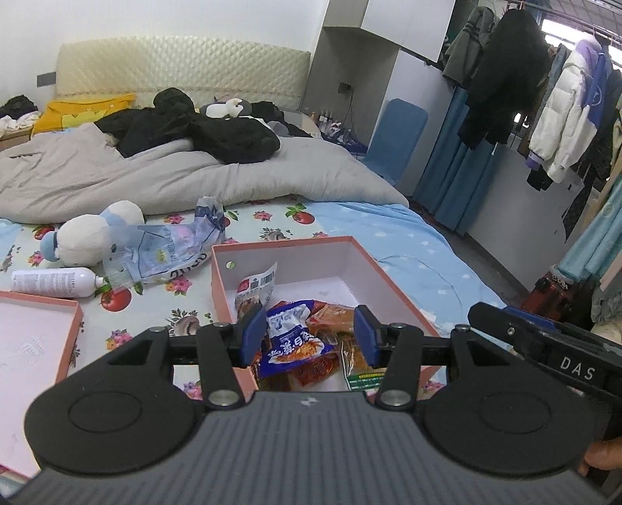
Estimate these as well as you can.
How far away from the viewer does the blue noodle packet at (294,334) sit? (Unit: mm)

Approximately 447 mm.

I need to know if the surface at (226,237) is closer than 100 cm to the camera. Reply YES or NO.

YES

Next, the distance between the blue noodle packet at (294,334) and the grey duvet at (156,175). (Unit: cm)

I'd say 57.4 cm.

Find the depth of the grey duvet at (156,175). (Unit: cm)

The camera is 70.0 cm from the grey duvet at (156,175).

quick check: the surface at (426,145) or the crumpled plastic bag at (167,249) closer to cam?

Looks like the crumpled plastic bag at (167,249).

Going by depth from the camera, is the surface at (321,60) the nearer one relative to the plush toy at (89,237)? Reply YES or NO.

NO

